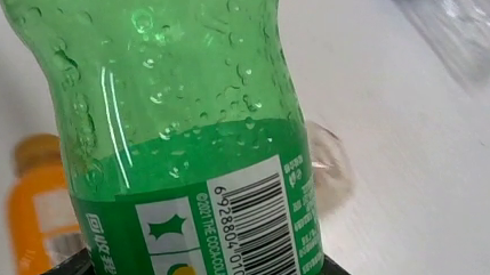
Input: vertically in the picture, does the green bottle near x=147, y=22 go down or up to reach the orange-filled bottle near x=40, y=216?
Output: down
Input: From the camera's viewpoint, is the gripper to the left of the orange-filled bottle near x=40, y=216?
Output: no
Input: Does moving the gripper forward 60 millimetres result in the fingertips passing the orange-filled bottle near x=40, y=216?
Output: no
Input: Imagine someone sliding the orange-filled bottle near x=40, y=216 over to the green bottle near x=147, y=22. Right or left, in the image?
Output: right
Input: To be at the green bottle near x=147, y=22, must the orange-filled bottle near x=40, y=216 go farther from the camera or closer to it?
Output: closer
